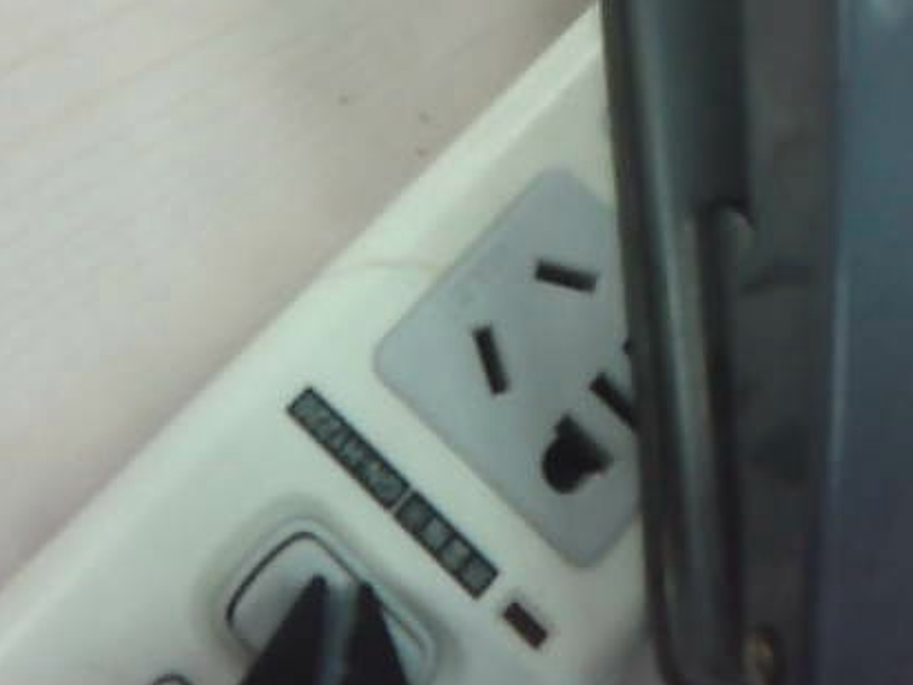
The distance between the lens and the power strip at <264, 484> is 10.8 cm.
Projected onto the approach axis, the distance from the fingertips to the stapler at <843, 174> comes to 1.0 cm.
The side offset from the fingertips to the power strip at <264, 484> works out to 0.9 cm to the left.
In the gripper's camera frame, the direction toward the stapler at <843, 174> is up.
